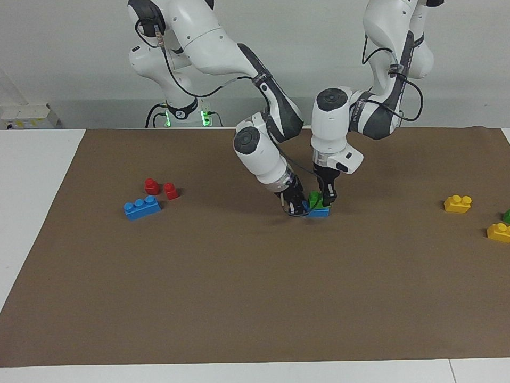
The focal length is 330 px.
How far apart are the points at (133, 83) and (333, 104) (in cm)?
147.0
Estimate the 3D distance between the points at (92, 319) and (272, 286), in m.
0.465
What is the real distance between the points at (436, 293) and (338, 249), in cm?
28.3
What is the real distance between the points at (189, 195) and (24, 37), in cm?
129.2
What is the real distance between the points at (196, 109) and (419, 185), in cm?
88.9
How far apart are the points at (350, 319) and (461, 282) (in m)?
0.335
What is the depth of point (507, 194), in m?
1.083
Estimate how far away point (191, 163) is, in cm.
113.6
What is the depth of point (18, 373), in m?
0.757
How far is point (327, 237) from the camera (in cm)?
97.7
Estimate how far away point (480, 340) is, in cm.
81.5
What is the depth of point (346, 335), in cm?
82.0
